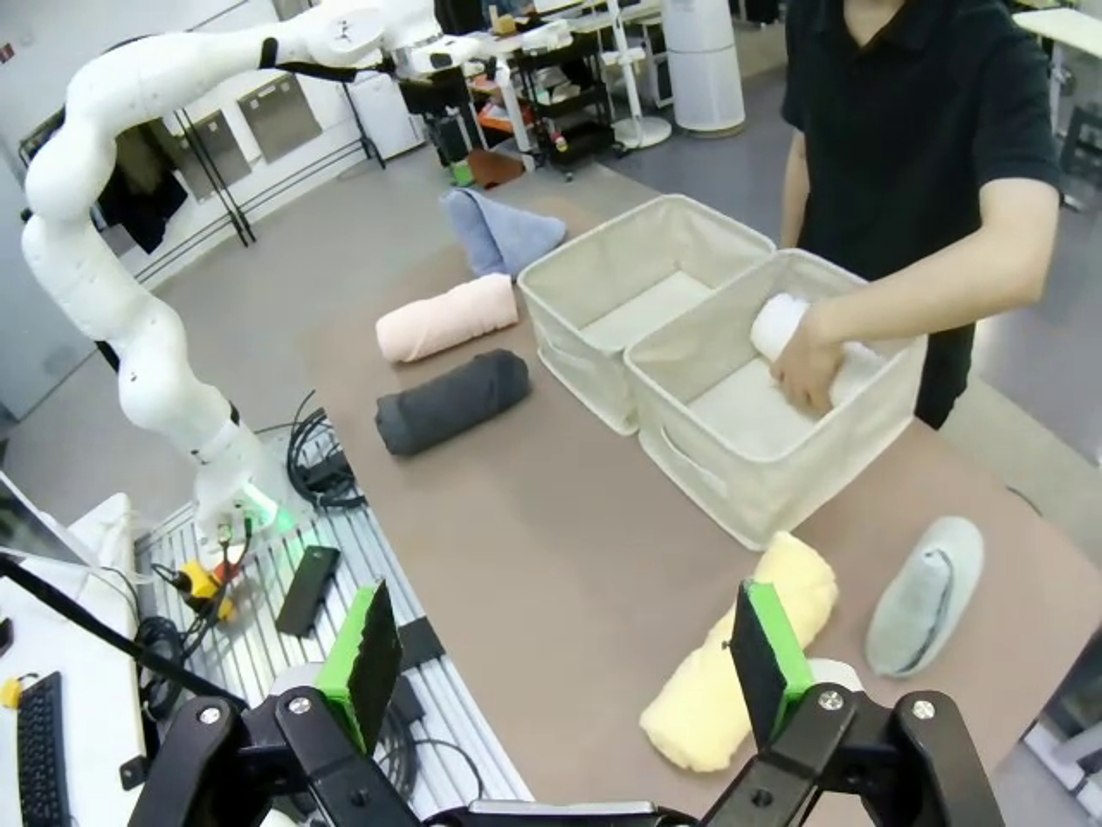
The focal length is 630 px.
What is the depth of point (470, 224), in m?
0.948
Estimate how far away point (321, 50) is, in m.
0.684
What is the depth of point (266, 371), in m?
2.631
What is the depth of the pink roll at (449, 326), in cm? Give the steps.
True span ≈ 7.6 cm
Edges: (439, 296), (456, 343)
Apparent span = √((456 − 439)² + (343 − 296)²) = 50 px
Distance = focal length × true span ÷ apparent span = 630 × 7.6 ÷ 50 = 95.8 cm
